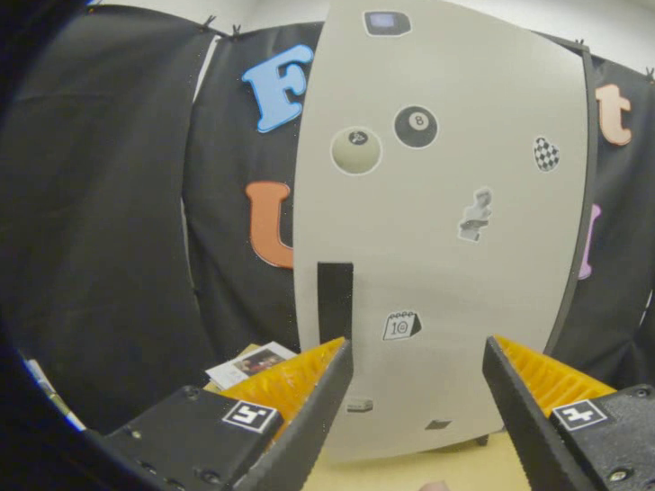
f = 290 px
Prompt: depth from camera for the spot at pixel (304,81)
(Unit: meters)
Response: Approximately 0.885 metres.

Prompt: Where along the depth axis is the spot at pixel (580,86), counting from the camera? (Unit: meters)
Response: Approximately 0.231 metres.

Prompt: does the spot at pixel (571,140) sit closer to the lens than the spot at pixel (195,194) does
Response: Yes.

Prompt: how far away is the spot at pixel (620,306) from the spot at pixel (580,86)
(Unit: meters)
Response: Approximately 1.018 metres.

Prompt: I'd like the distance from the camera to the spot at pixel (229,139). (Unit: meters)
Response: Approximately 1.009 metres.

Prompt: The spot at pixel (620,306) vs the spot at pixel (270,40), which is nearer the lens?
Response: The spot at pixel (620,306).

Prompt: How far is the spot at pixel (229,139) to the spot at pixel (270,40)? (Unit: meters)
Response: Approximately 0.497 metres.

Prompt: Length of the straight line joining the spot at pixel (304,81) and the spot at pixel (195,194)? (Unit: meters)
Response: Approximately 0.595 metres.

